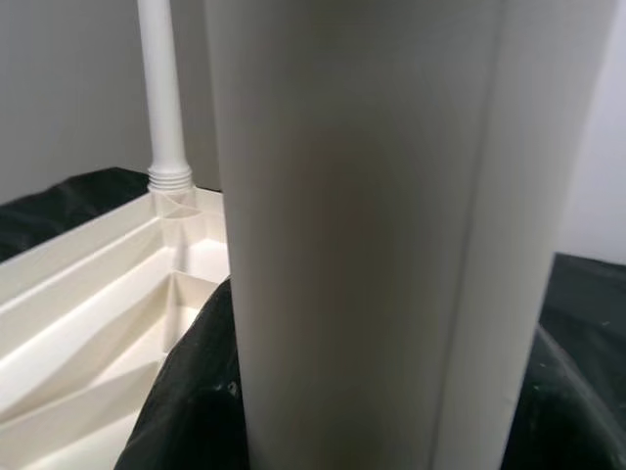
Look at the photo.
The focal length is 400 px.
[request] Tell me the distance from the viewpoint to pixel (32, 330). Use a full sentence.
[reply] Seen from the camera, pixel (32, 330) lies at a depth of 27.5 centimetres.
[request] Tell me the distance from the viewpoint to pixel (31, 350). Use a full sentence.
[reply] Seen from the camera, pixel (31, 350) lies at a depth of 26.3 centimetres.
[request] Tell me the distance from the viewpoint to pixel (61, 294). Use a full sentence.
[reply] Seen from the camera, pixel (61, 294) lies at a depth of 30.8 centimetres.
